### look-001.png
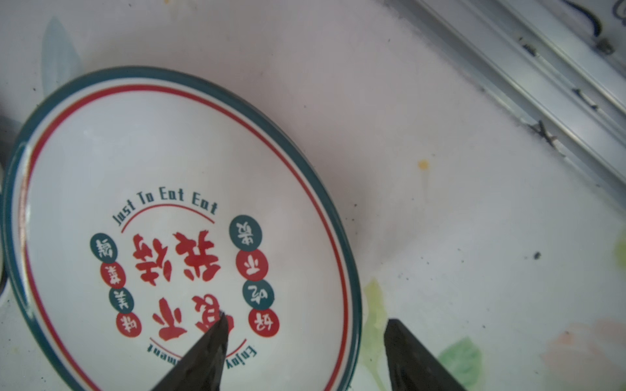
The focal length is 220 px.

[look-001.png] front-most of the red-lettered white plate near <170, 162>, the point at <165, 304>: red-lettered white plate near <170, 162>
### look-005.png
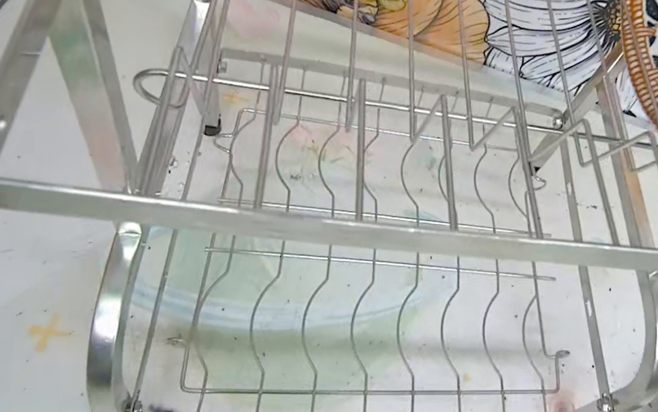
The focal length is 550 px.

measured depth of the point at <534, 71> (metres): 0.605
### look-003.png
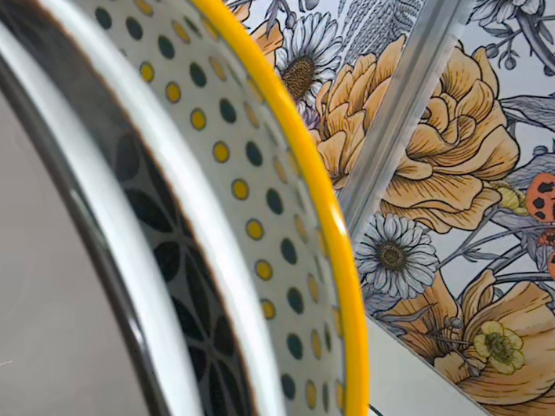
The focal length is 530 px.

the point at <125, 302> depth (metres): 0.065
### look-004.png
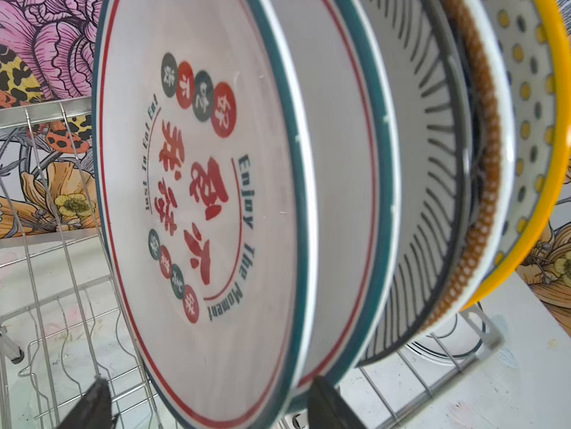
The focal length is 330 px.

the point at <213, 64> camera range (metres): 0.112
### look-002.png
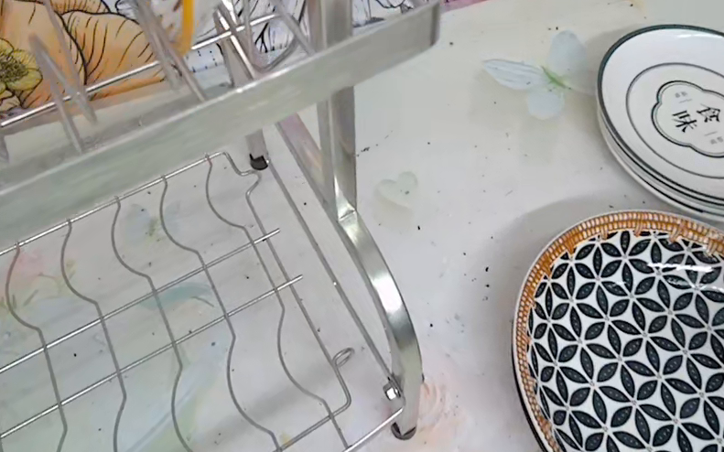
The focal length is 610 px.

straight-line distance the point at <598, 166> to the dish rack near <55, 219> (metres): 0.479
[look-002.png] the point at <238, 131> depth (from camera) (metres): 0.114
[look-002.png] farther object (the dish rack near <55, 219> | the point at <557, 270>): point at <557, 270>
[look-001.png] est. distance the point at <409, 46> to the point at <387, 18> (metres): 0.015
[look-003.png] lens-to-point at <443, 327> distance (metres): 0.851
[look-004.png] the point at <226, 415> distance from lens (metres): 0.125
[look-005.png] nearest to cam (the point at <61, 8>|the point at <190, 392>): point at <61, 8>
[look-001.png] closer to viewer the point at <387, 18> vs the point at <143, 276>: point at <387, 18>
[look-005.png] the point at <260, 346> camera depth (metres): 0.442
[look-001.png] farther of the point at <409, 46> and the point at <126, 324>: point at <126, 324>
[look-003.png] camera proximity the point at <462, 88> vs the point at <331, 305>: point at <331, 305>
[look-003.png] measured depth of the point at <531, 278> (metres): 0.770
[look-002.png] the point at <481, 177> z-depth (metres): 0.506
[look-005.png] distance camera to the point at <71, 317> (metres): 0.439
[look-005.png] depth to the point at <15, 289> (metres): 0.443
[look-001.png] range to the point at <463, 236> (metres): 0.108
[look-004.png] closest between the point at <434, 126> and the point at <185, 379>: point at <434, 126>
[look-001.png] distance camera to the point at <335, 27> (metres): 0.099
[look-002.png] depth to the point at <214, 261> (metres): 0.469
